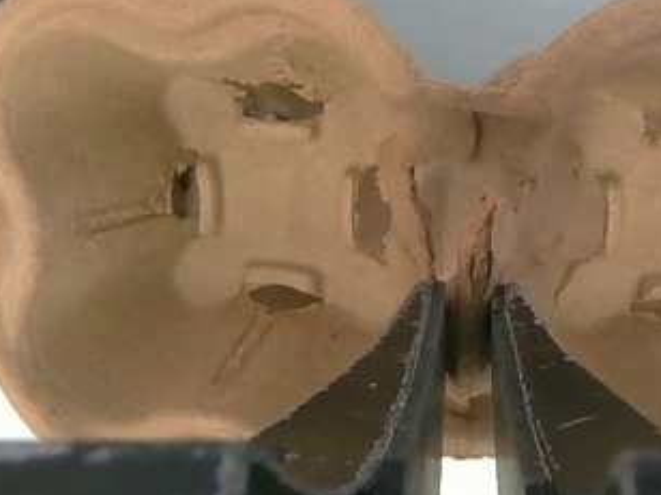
how far away is the point at x=486, y=283 from the pulp cup carrier located at x=488, y=198
About 1.7 centimetres.

how far away is the point at x=501, y=236 from the point at x=541, y=185
About 1.3 centimetres.

how far away is the point at x=370, y=354 from the point at x=11, y=253
About 9.7 centimetres.

